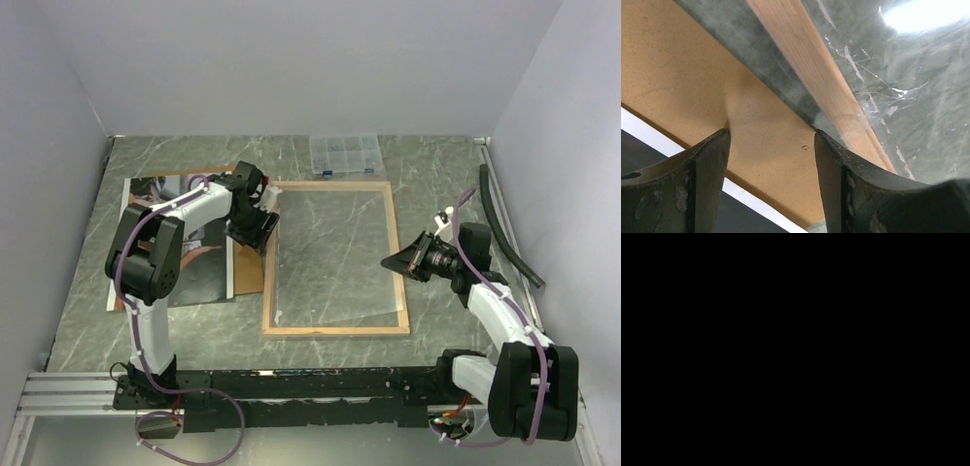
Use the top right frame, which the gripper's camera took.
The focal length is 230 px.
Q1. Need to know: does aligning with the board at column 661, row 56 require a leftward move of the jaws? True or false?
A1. true

